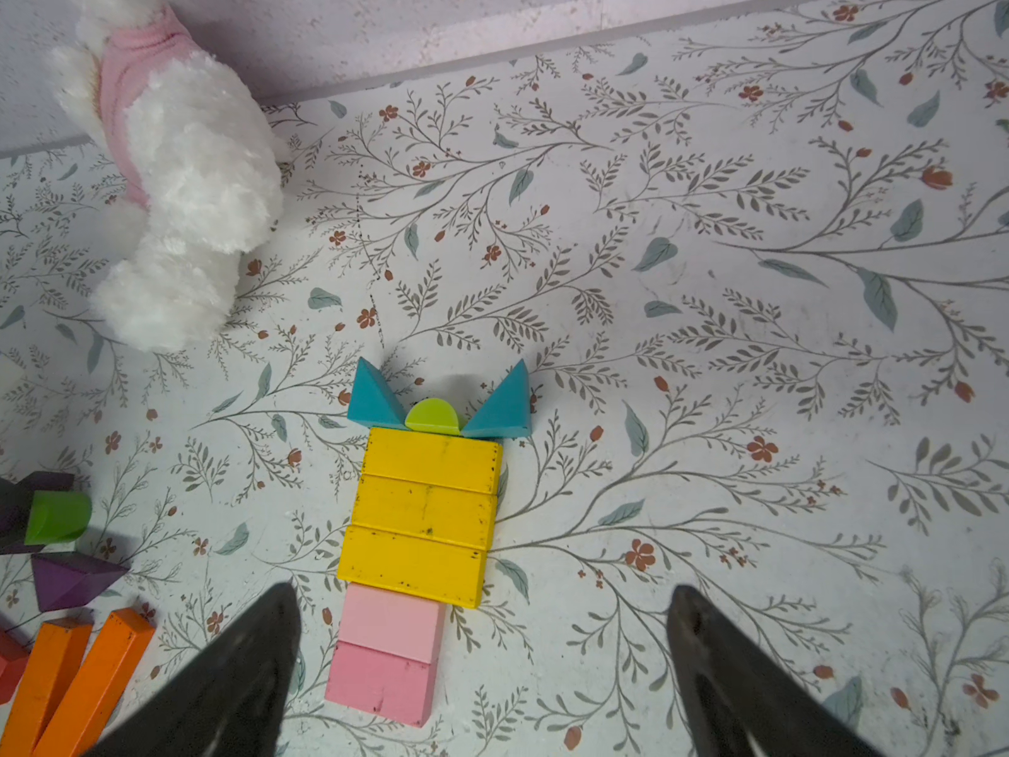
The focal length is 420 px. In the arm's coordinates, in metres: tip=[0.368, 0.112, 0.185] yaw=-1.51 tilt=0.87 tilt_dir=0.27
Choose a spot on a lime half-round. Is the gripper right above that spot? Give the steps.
Lime half-round: at (432, 418)
Spot straight below the gripper: (554, 575)
Offset right in the image ≈ -0.067 m
Offset up in the image ≈ 0.083 m
Image right, in the arm's axes = (cos(yaw), sin(yaw)) = (cos(-1.51), sin(-1.51)) = (0.061, -0.998)
Image up, in the arm's axes = (-sin(yaw), cos(yaw)) = (0.998, 0.061)
Move = offset right · image right + offset up · image up = -0.067 · (0.061, -0.998) + 0.083 · (0.998, 0.061) = (0.079, 0.072) m
New position = tip + move = (0.368, 0.112) + (0.079, 0.072) = (0.447, 0.184) m
Distance to move = √(0.079² + 0.072²) = 0.107 m
Lined up (within 0.02 m)? 0.107 ≥ 0.02, so no
